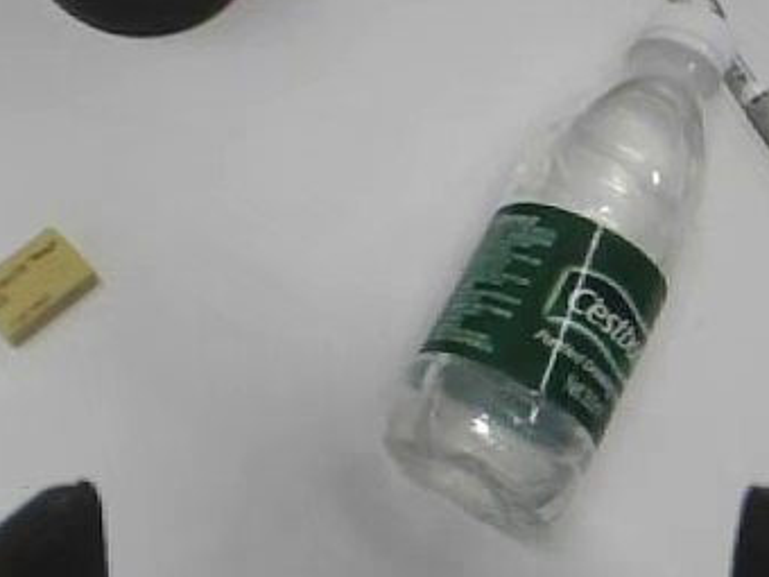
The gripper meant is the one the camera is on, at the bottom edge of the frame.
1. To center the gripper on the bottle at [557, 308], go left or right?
right
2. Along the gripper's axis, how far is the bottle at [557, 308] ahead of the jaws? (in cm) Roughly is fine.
17
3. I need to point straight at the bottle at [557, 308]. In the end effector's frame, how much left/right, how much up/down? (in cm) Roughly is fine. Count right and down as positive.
4, 4
